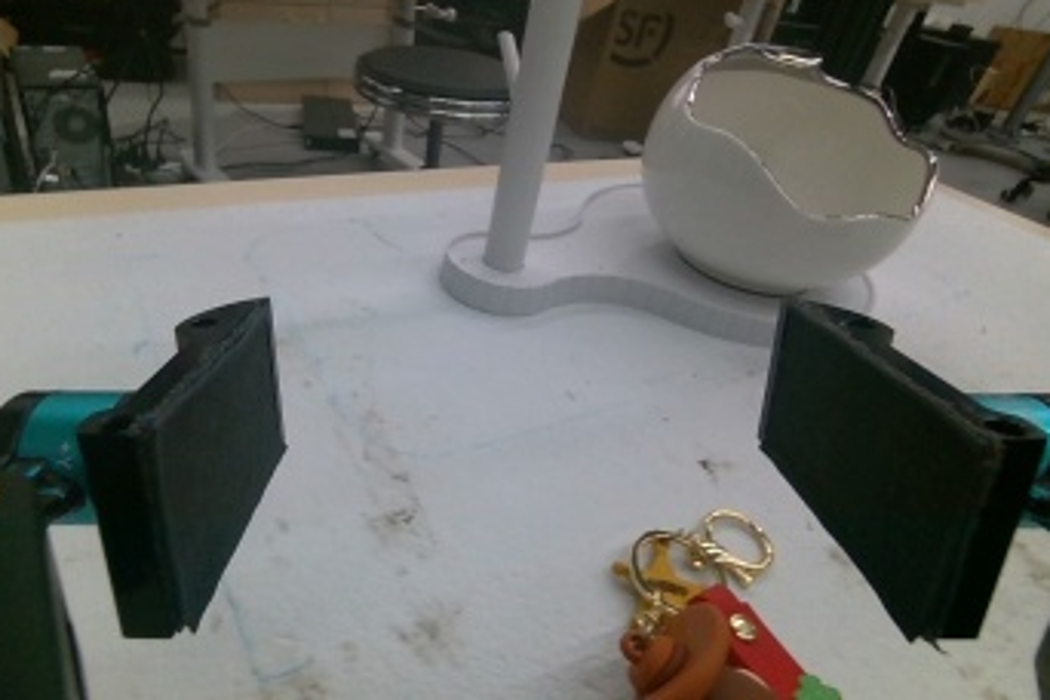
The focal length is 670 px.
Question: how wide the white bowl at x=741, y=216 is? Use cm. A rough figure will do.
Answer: 13 cm

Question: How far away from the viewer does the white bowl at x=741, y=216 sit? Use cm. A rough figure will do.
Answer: 30 cm

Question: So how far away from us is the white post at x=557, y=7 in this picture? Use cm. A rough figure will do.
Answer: 26 cm

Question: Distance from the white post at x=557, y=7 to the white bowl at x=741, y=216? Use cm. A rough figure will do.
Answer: 12 cm

